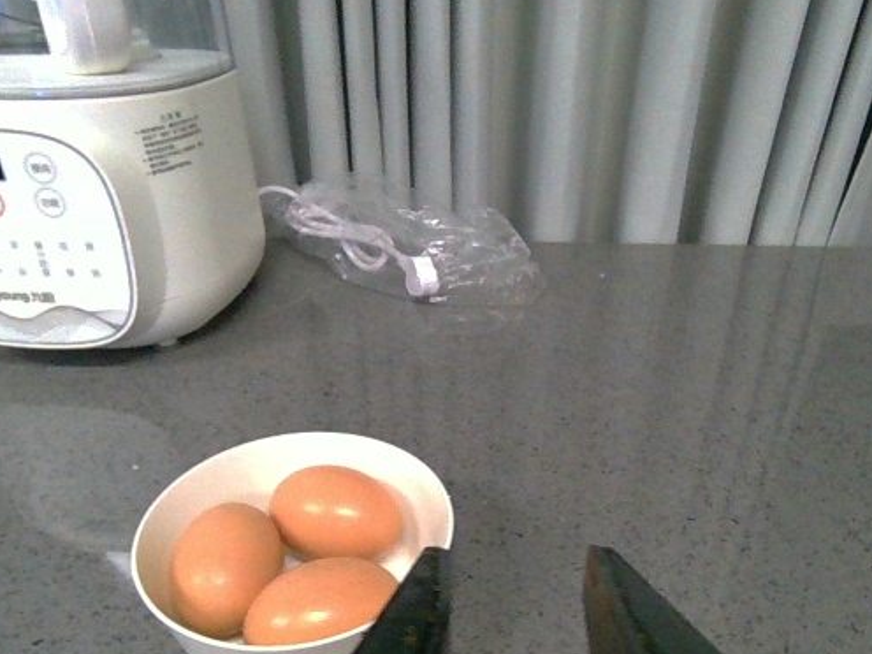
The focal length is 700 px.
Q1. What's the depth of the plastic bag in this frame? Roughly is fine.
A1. I'd estimate 57 centimetres.

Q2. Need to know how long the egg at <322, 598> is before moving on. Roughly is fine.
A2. Roughly 5 centimetres at its longest.

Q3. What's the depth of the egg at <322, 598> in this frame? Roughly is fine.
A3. Looks like 24 centimetres.

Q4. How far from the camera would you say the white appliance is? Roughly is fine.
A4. 39 centimetres, roughly.

